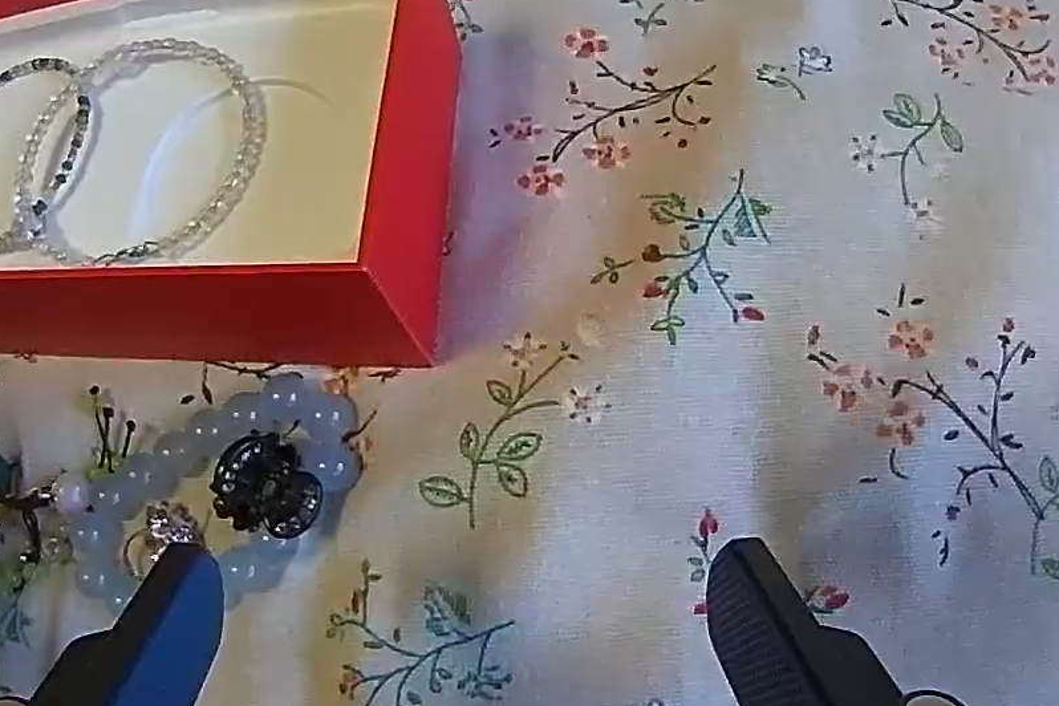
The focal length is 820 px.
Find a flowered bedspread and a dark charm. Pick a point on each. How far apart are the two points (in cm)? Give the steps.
Flowered bedspread: at (990, 134), depth ≈ 17.7 cm
Dark charm: at (260, 482), depth ≈ 18.6 cm
Offset in the image plane ≈ 20.4 cm
Depth offset = 18.6 - 17.7 = 0.9 cm
Distance = √(offset in the image plane² + depth offset²) = √(20.4² + 0.9²) = 20.4 cm
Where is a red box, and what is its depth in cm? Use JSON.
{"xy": [364, 301], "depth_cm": 15.4}
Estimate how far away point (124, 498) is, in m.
0.195
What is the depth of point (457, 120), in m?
0.213
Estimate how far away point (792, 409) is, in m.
0.168
